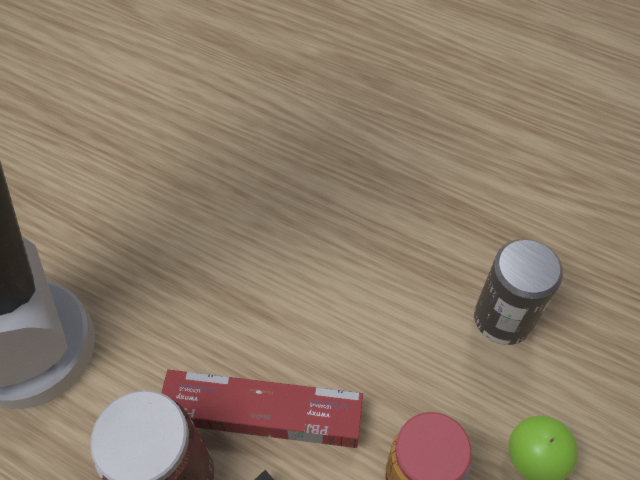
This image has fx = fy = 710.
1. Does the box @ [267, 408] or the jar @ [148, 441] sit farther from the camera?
The box, it's more distant.
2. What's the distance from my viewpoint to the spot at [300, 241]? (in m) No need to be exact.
0.84 m from the camera.
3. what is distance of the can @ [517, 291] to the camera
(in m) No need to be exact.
That's 0.67 m.
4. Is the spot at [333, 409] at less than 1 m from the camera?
Yes
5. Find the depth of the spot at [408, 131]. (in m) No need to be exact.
Somewhere near 0.93 m.
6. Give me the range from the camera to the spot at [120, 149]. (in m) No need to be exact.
The spot at [120, 149] sits about 0.92 m away.
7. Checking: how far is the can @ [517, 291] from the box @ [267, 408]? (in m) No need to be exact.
Close to 0.27 m.
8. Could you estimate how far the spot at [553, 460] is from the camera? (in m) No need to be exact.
0.65 m.
